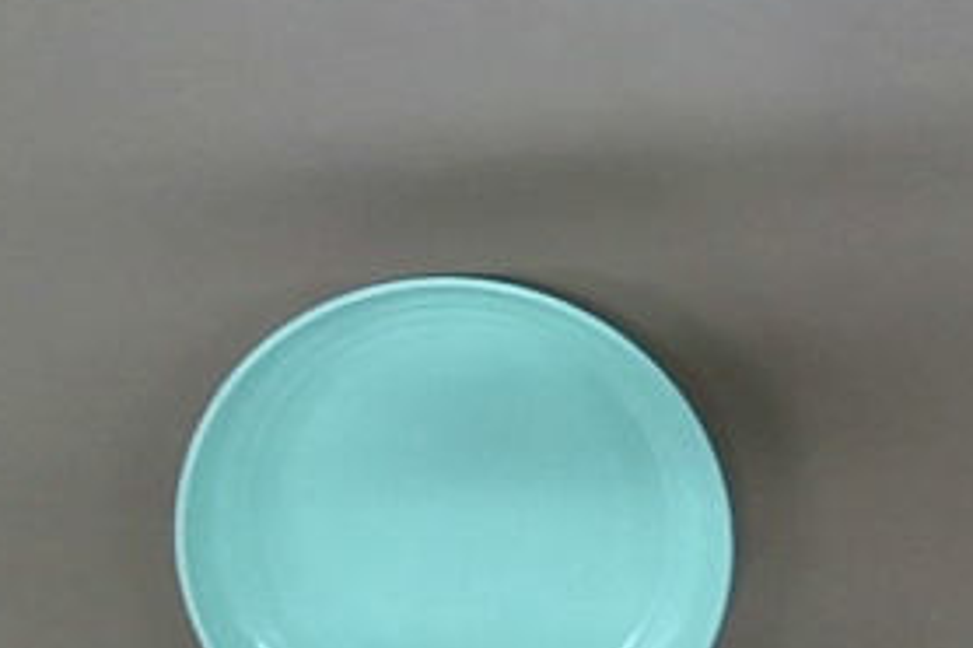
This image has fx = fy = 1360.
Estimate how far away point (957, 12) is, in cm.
46.9
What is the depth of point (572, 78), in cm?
47.8
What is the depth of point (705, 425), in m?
0.496
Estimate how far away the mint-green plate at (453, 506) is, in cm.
48.6
